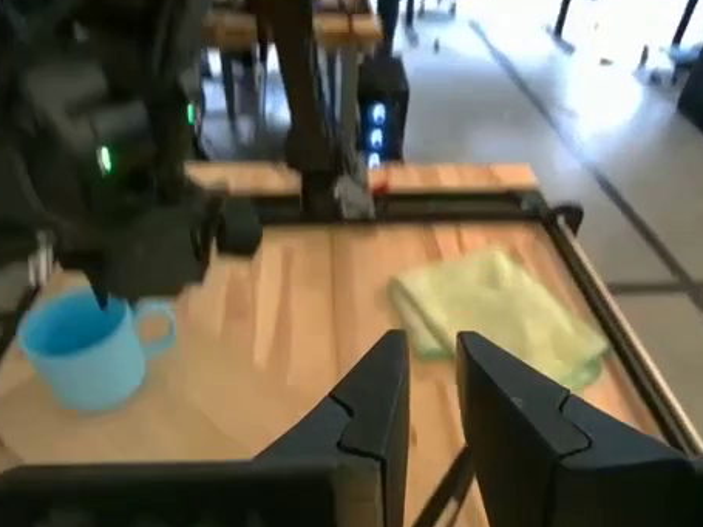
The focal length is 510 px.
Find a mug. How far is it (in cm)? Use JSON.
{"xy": [87, 353], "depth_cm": 41.4}
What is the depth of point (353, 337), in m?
0.624
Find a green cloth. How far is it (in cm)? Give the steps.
Location: (476, 292)
Endpoints: (389, 288), (596, 332)
Apparent size = √((596 − 389)² + (332 − 288)²) = 212 px
Real size ≈ 27.6 cm
Distance from the camera = focal length × real size ÷ apparent size = 510 × 27.6 ÷ 212 = 66.4 cm
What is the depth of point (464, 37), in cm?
440.2
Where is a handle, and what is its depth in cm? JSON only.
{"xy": [156, 345], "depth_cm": 50.4}
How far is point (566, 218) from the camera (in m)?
0.835
